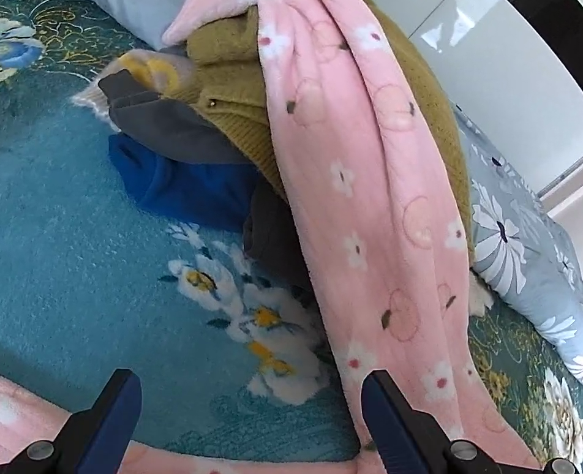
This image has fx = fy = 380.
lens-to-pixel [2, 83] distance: 294 mm
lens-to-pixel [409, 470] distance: 74 mm
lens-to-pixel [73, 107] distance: 331 mm
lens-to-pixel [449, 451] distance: 71 mm
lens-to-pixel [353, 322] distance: 288 mm
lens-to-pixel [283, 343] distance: 314 mm
